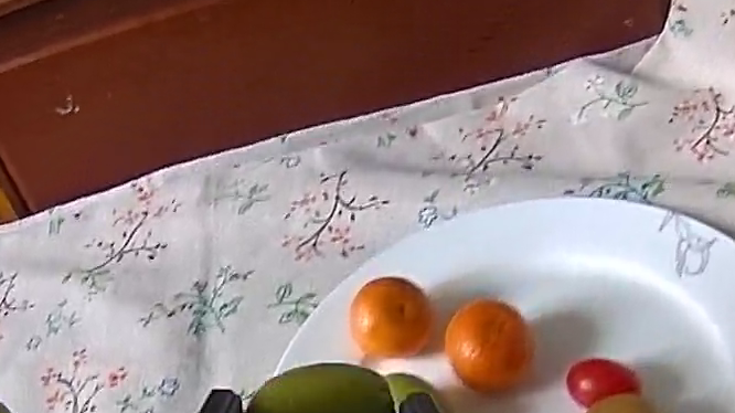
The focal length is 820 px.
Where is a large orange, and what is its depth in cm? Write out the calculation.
Pixel: (489, 340)
Edge pixels: (488, 299), (488, 392)
Span in the image = 392 − 299 = 93 px
True span ≈ 3.3 cm
Distance = focal length × true span / span in the image = 820 × 3.3 / 93 = 29.1 cm
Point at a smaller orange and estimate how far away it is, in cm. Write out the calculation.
Pixel: (391, 310)
Edge pixels: (349, 316), (432, 316)
Span in the image = 432 − 349 = 83 px
True span ≈ 3.2 cm
Distance = focal length × true span / span in the image = 820 × 3.2 / 83 = 31.6 cm
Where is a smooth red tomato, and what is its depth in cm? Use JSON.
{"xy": [593, 380], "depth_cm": 26.8}
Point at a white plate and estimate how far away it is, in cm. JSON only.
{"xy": [642, 285], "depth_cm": 31.1}
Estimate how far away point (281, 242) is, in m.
0.413
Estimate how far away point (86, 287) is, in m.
0.430
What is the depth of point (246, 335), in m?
0.369
